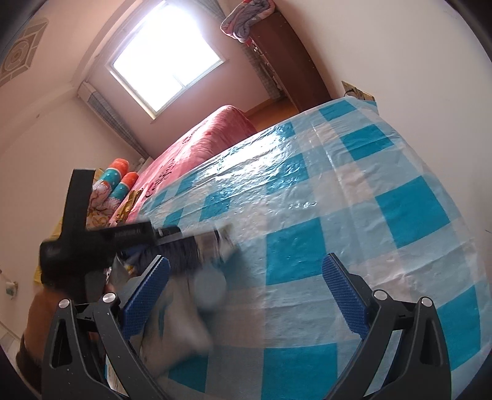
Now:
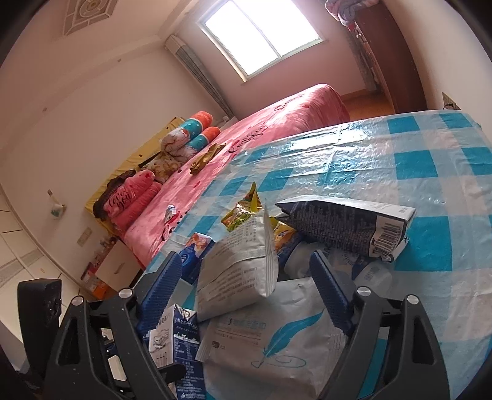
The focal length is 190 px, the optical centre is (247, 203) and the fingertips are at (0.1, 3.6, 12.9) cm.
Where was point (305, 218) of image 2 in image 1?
[177, 257]
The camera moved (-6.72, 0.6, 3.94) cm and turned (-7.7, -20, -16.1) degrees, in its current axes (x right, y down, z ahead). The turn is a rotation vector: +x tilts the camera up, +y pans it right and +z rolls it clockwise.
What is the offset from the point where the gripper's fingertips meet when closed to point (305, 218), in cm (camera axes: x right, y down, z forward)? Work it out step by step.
Match in image 1: (177, 257)
Lens distortion: too large to triangulate
Depth by eye: about 15.5 cm
Right of the camera = (x - centre x) * depth / focal length = (305 - 247) * 15.5 / 190 = 4.7 cm
Down from the camera = (y - centre y) * depth / focal length = (218 - 203) * 15.5 / 190 = 1.2 cm
From the fingertips = (right, down, depth) - fingertips = (4.7, 1.2, 15.5) - (0.1, 3.6, 12.9) = (4.6, -2.4, 2.6) cm
Between the fingers? no
